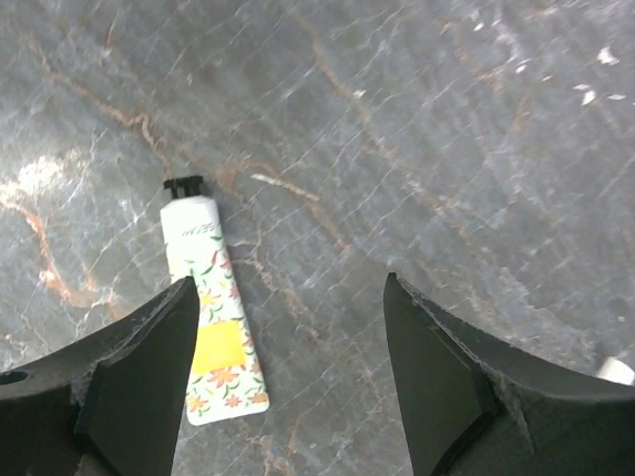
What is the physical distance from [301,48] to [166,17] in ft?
0.213

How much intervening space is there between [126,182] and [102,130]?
26 millimetres

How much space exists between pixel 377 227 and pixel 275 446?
0.388 ft

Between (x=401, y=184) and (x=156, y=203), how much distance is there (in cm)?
12.0

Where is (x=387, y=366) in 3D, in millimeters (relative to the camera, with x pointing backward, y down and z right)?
(-243, 65, 35)

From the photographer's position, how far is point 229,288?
21.1 centimetres

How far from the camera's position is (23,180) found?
0.207 meters

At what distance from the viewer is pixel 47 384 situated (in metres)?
0.067

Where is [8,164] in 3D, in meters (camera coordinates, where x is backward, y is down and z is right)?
(-0.206, -0.033, -0.138)

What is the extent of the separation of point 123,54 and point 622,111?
0.858 feet

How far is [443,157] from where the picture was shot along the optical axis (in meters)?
0.247

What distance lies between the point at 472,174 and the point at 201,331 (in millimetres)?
156

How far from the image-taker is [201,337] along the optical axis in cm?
21.2

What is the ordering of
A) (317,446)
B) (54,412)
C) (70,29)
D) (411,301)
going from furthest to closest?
1. (317,446)
2. (70,29)
3. (411,301)
4. (54,412)

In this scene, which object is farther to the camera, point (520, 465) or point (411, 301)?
point (411, 301)

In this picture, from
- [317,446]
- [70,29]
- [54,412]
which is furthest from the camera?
[317,446]

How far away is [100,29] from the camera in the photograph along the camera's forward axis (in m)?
0.213

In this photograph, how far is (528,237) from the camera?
0.844 ft

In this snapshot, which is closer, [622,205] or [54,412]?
[54,412]

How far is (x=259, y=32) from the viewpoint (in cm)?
22.7

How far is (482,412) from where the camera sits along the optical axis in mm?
74

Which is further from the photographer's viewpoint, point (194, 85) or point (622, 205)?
point (622, 205)

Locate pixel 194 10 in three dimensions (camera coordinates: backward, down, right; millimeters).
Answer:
(-221, -107, -58)
